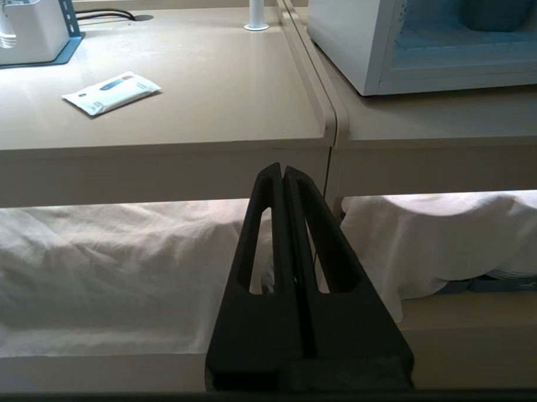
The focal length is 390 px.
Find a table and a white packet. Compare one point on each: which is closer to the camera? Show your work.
Table: pixel (107, 171), depth ≈ 51.8 cm
White packet: pixel (112, 92), depth ≈ 60.1 cm
Depths: 51.8 < 60.1
Answer: table
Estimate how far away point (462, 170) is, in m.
0.542
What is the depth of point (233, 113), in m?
0.554
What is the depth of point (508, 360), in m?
0.920
